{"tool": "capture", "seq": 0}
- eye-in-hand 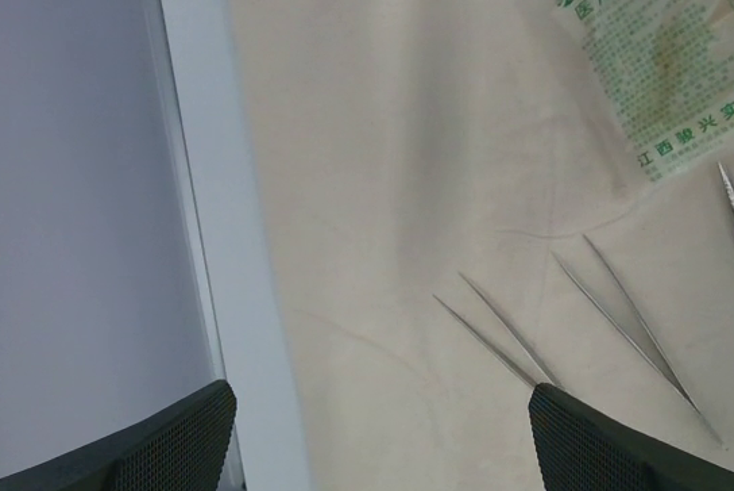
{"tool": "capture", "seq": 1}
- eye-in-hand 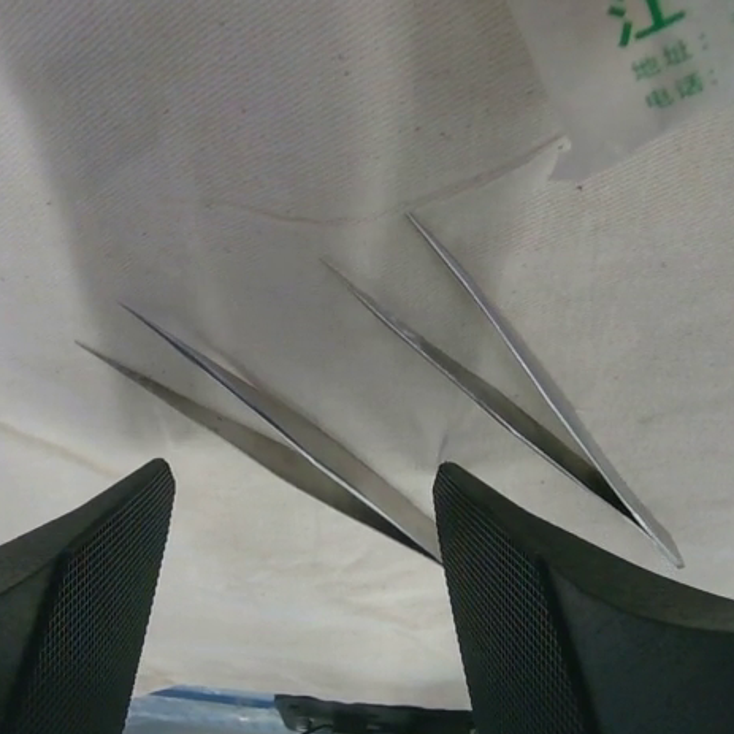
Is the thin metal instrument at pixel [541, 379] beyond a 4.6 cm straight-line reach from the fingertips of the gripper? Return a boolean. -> True
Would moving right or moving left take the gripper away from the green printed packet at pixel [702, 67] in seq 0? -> Left
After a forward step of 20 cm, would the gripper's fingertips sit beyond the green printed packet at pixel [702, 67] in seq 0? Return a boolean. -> True
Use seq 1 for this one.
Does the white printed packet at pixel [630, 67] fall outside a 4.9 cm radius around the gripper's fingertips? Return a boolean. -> True
